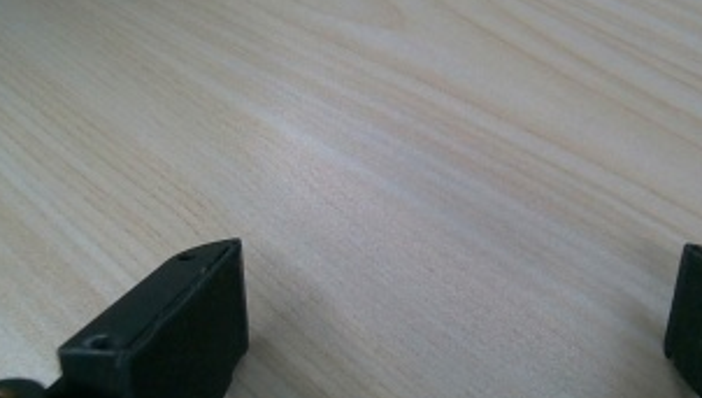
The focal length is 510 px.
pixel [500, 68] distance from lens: 13.7 centimetres.
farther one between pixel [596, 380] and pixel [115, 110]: Pixel [115, 110].
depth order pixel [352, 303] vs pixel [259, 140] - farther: Pixel [259, 140].
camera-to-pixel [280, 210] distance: 12.0 centimetres.
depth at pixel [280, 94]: 13.9 centimetres.
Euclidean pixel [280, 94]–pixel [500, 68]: 6.0 centimetres.
